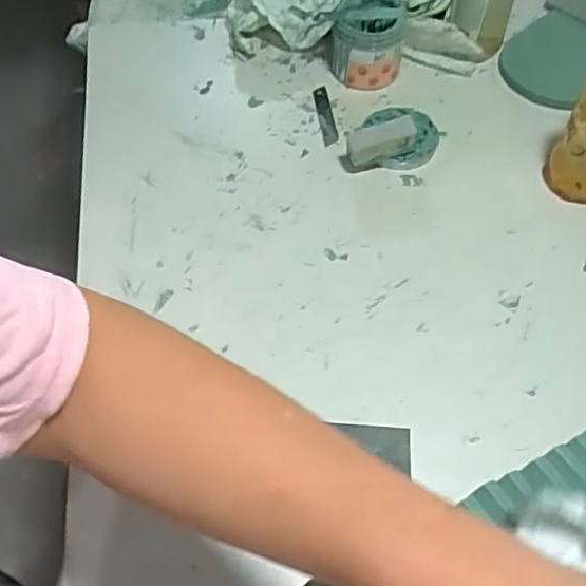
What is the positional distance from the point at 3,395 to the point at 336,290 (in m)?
0.36

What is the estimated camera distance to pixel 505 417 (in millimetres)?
504

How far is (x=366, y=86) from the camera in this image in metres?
0.73

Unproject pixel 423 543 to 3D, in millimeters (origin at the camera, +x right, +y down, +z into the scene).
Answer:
(45, 87, 214)

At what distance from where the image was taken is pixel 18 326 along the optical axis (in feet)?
0.79

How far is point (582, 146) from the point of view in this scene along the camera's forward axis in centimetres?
58.4

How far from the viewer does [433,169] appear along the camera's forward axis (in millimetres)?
660

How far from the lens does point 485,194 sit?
2.099 ft

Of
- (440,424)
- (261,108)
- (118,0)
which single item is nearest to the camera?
(440,424)

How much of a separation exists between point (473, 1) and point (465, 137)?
15.9 cm

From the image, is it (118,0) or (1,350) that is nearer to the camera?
(1,350)

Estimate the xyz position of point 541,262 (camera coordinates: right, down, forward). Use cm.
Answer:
(23.6, -2.9, 59.3)

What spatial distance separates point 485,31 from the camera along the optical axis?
29.20 inches

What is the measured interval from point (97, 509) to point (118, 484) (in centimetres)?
20.5

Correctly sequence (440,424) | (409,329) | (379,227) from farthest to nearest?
1. (379,227)
2. (409,329)
3. (440,424)

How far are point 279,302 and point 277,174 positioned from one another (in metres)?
0.16

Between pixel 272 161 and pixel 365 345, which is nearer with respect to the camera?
pixel 365 345

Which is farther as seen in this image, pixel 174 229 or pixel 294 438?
pixel 174 229

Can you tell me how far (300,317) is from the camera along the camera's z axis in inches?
21.87

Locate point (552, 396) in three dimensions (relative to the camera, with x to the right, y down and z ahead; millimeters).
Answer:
(215, 86, 515)

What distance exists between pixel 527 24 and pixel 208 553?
765 mm

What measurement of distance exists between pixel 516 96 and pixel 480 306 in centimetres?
30.6

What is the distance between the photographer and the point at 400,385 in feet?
1.70
